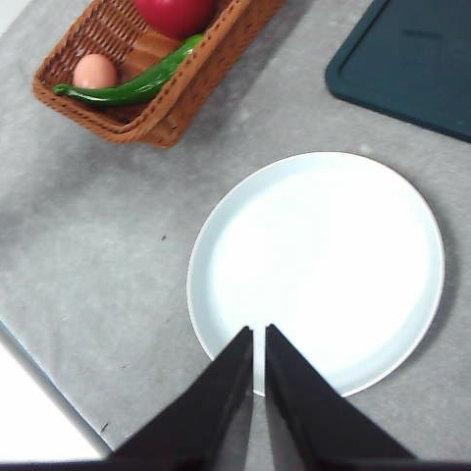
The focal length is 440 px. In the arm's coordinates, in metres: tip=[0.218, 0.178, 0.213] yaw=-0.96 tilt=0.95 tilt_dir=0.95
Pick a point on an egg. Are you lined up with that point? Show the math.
Egg: at (94, 71)
Where the gripper would land if lowered straight down: (383, 418)
Offset right in the image ≈ -0.232 m
Offset up in the image ≈ 0.329 m
Image right, in the arm's axes = (cos(yaw), sin(yaw)) = (cos(-0.96), sin(-0.96)) = (0.574, -0.819)
Image up, in the arm's axes = (-sin(yaw), cos(yaw)) = (0.819, 0.574)
Move = offset right × image right + offset up × image up = -0.232 × (0.574, -0.819) + 0.329 × (0.819, 0.574) = (0.136, 0.379) m
Goal = tip + move = (0.218, 0.178) + (0.136, 0.379) = (0.354, 0.557) m
Length of the move = √(0.136² + 0.379²) = 0.403 m
Lined up (within 0.02 m)? 0.403 ≥ 0.02, so no
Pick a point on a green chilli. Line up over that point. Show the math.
Green chilli: at (136, 86)
Where the gripper would land if lowered straight down: (383, 418)
Offset right in the image ≈ -0.185 m
Offset up in the image ≈ 0.299 m
Image right, in the arm's axes = (cos(yaw), sin(yaw)) = (cos(-0.96), sin(-0.96)) = (0.574, -0.819)
Image up, in the arm's axes = (-sin(yaw), cos(yaw)) = (0.819, 0.574)
Move = offset right × image right + offset up × image up = -0.185 × (0.574, -0.819) + 0.299 × (0.819, 0.574) = (0.139, 0.323) m
Goal = tip + move = (0.218, 0.178) + (0.139, 0.323) = (0.357, 0.501) m
Length of the move = √(0.139² + 0.323²) = 0.352 m
Lined up to begin with (within 0.02 m)? 0.352 ≥ 0.02, so no
